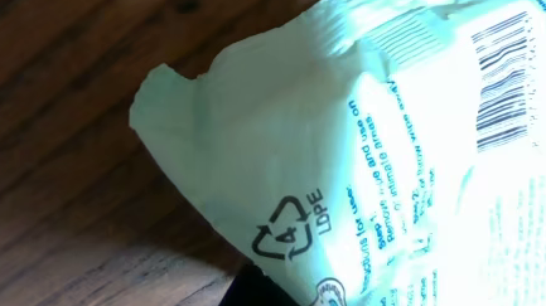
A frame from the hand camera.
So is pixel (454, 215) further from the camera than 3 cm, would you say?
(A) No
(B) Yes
B
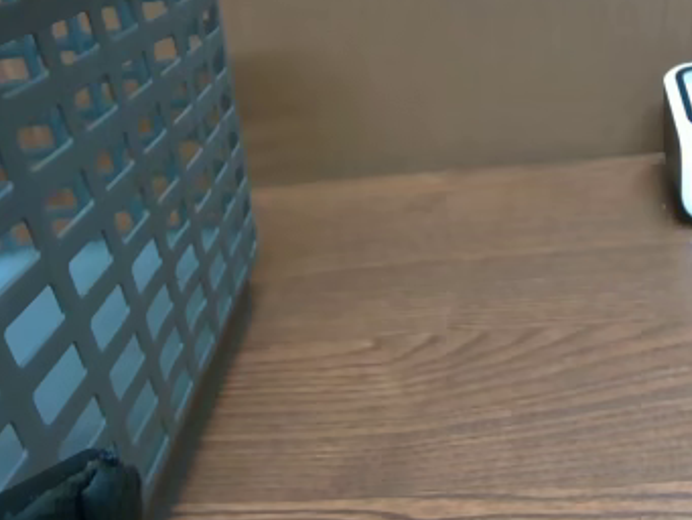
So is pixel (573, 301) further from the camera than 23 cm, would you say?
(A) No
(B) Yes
B
